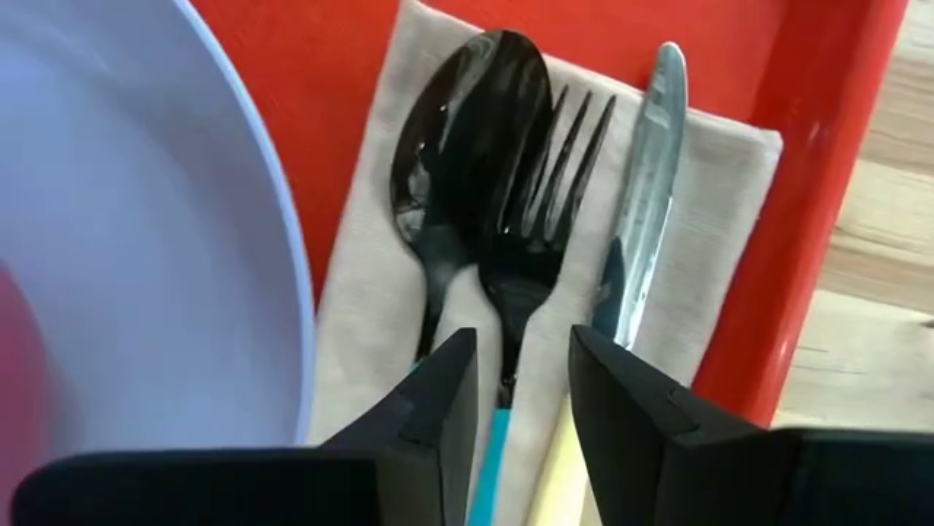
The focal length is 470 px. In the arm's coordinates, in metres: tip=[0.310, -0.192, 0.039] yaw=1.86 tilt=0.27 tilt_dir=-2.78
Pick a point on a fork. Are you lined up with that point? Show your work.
Fork: pixel (527, 240)
Going straight down, the gripper lands at: (511, 315)
Error right in the image ≈ 0.004 m
Error up in the image ≈ 0.022 m
Image right, in the arm's axes = (cos(yaw), sin(yaw)) = (cos(1.86), sin(1.86)) = (-0.285, 0.958)
Image up, in the arm's axes = (-sin(yaw), cos(yaw)) = (-0.958, -0.285)
Move = error right × image right + error up × image up = 0.004 × (-0.285, 0.958) + 0.022 × (-0.958, -0.285) = (-0.022, -0.002) m
Target = tip + move = (0.310, -0.192) + (-0.022, -0.002) = (0.288, -0.194) m
Length of the move = √((-0.022)² + (-0.002)²) = 0.022 m
Lined up (within 0.02 m)? 0.022 ≥ 0.02, so no
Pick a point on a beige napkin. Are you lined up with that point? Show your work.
Beige napkin: pixel (374, 287)
Going straight down, the gripper lands at: (511, 315)
Error right in the image ≈ -0.041 m
Error up in the image ≈ 0.008 m
Image right, in the arm's axes = (cos(yaw), sin(yaw)) = (cos(1.86), sin(1.86)) = (-0.285, 0.958)
Image up, in the arm's axes = (-sin(yaw), cos(yaw)) = (-0.958, -0.285)
Move = error right × image right + error up × image up = -0.041 × (-0.285, 0.958) + 0.008 × (-0.958, -0.285) = (0.004, -0.042) m
Target = tip + move = (0.310, -0.192) + (0.004, -0.042) = (0.314, -0.234) m
Length of the move = √(0.004² + (-0.042)²) = 0.042 m
Lined up (within 0.02 m)? 0.042 ≥ 0.02, so no
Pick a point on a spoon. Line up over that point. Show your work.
Spoon: pixel (485, 100)
Going straight down, the gripper lands at: (511, 315)
Error right in the image ≈ -0.008 m
Error up in the image ≈ 0.060 m
Image right, in the arm's axes = (cos(yaw), sin(yaw)) = (cos(1.86), sin(1.86)) = (-0.285, 0.958)
Image up, in the arm's axes = (-sin(yaw), cos(yaw)) = (-0.958, -0.285)
Move = error right × image right + error up × image up = -0.008 × (-0.285, 0.958) + 0.060 × (-0.958, -0.285) = (-0.055, -0.025) m
Target = tip + move = (0.310, -0.192) + (-0.055, -0.025) = (0.255, -0.217) m
Length of the move = √((-0.055)² + (-0.025)²) = 0.060 m
Lined up before the move (within 0.02 m)? 0.060 ≥ 0.02, so no
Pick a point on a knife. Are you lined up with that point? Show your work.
Knife: pixel (650, 173)
Going straight down, the gripper lands at: (511, 315)
Error right in the image ≈ 0.040 m
Error up in the image ≈ 0.042 m
Image right, in the arm's axes = (cos(yaw), sin(yaw)) = (cos(1.86), sin(1.86)) = (-0.285, 0.958)
Image up, in the arm's axes = (-sin(yaw), cos(yaw)) = (-0.958, -0.285)
Move = error right × image right + error up × image up = 0.040 × (-0.285, 0.958) + 0.042 × (-0.958, -0.285) = (-0.052, 0.026) m
Target = tip + move = (0.310, -0.192) + (-0.052, 0.026) = (0.258, -0.166) m
Length of the move = √((-0.052)² + 0.026²) = 0.058 m
Lined up (within 0.02 m)? 0.058 ≥ 0.02, so no
